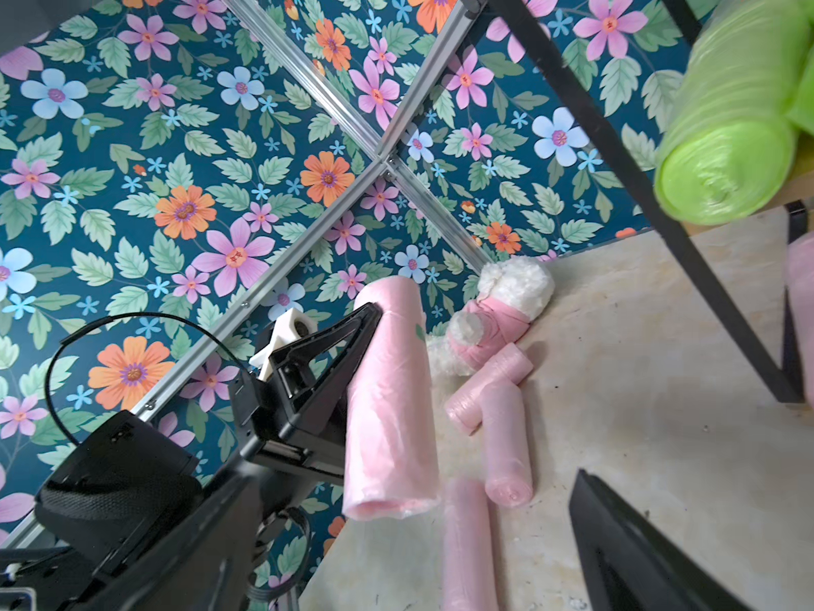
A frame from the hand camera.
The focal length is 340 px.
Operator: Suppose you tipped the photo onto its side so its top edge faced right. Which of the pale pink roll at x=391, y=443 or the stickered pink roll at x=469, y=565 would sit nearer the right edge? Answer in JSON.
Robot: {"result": "the pale pink roll"}
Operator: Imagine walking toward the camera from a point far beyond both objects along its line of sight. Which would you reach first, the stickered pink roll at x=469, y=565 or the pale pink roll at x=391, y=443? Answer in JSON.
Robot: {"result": "the stickered pink roll"}
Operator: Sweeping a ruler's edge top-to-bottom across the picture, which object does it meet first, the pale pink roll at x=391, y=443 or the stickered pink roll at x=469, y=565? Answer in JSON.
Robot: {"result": "the pale pink roll"}
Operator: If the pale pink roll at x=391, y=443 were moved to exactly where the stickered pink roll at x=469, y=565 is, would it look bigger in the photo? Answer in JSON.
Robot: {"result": "no"}
